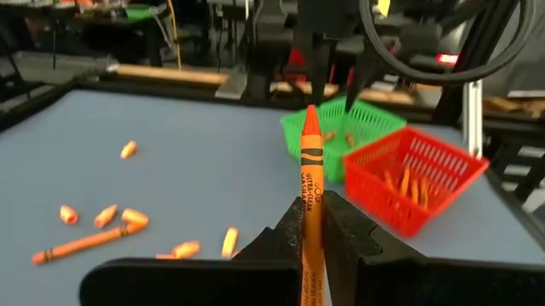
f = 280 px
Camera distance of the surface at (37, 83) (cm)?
Roughly 252.9 cm.

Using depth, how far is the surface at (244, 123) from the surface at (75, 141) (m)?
Just about 0.257 m.

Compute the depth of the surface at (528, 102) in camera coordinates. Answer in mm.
Estimated at 925 mm.

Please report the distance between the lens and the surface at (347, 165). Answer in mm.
Depth: 314 mm.

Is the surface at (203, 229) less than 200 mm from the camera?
no

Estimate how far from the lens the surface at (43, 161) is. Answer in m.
0.358 m or so.

